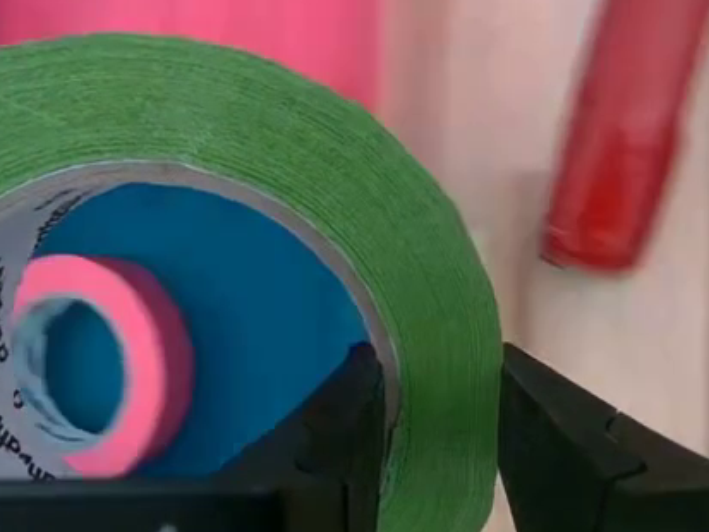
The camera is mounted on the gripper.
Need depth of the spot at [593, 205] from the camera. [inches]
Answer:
About 8 inches from the camera.
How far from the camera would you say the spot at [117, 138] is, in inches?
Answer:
Somewhere near 3 inches.
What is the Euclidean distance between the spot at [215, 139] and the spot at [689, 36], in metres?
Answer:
Around 0.17 metres, point to point.
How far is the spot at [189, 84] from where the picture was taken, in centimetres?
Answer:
Looks like 8 centimetres.
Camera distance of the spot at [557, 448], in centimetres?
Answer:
Roughly 7 centimetres from the viewpoint.
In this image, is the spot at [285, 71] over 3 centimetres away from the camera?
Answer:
Yes.
